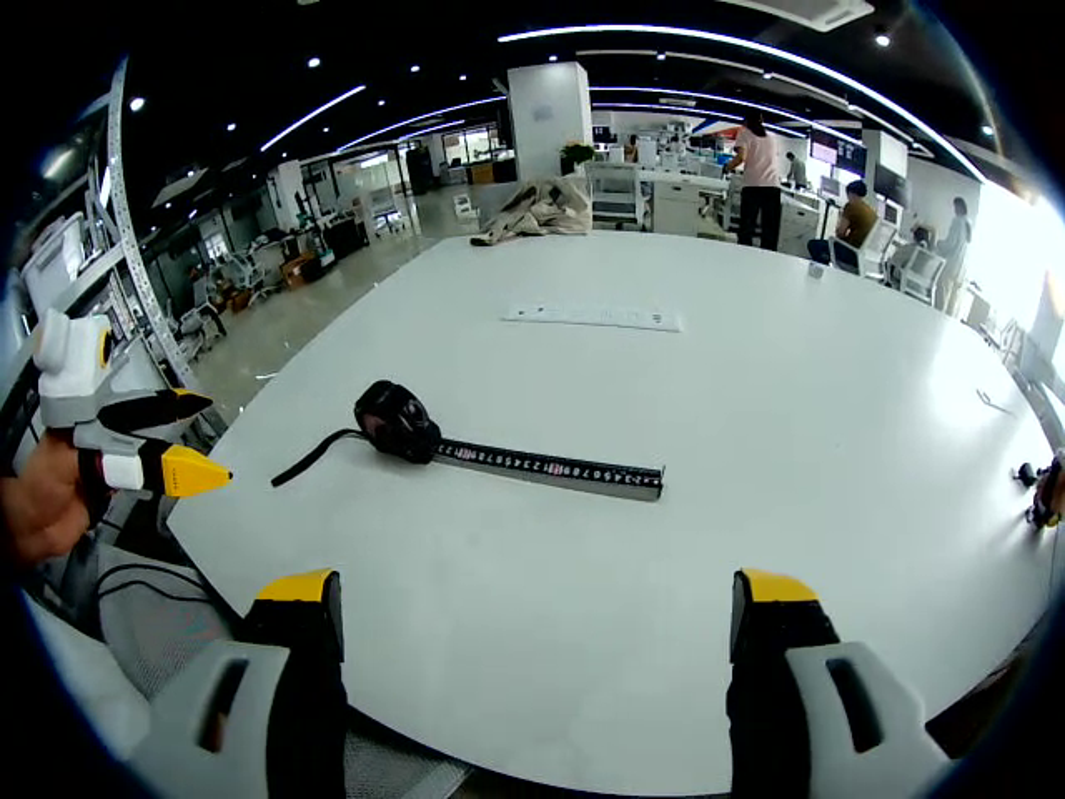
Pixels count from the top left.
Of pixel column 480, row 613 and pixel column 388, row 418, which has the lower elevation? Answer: Pixel column 480, row 613 is lower.
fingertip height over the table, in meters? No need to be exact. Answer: The drop is 0.16 m.
